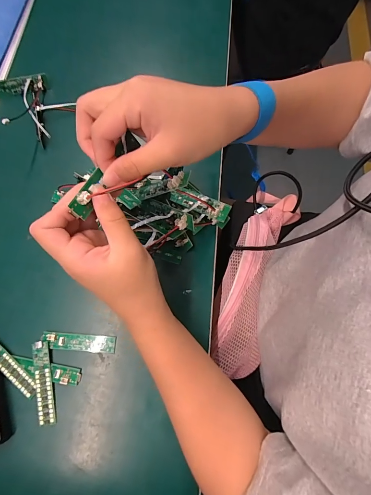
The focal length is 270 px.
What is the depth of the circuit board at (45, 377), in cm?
29.6
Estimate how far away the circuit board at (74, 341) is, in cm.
31.0
